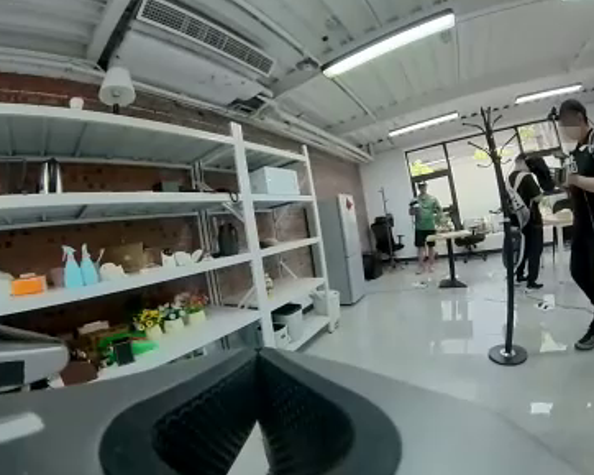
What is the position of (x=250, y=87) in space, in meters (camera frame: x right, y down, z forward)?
(-0.399, -1.368, 2.032)

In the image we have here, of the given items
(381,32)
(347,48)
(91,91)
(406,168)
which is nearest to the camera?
(91,91)

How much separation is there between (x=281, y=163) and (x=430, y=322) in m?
2.179

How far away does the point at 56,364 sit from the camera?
0.411 feet

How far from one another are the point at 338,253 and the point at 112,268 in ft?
8.492

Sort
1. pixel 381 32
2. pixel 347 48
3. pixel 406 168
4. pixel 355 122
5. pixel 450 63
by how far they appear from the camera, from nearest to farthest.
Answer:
pixel 381 32 → pixel 347 48 → pixel 450 63 → pixel 355 122 → pixel 406 168

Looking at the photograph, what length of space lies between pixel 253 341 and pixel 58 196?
64.62 inches

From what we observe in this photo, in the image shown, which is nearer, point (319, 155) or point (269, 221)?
point (269, 221)

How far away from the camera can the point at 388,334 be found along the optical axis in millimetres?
2166

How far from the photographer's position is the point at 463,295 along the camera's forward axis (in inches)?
107.28

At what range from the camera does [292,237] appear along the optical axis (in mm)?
3152

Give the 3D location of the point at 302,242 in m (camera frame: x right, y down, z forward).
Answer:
(0.051, 0.043, 2.140)

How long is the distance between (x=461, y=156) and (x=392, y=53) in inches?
119.58

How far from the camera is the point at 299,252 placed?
322.3cm

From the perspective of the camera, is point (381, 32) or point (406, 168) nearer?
point (381, 32)

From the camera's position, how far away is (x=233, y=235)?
1523 millimetres

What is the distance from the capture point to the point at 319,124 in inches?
157.03

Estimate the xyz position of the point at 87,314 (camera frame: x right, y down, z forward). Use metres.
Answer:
(-1.293, 0.491, 1.188)

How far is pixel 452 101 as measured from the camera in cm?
322.4

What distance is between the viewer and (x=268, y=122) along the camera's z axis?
2662 millimetres

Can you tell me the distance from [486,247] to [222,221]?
514.9cm

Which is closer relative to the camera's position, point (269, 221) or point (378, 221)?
point (269, 221)

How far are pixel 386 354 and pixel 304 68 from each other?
7.789ft
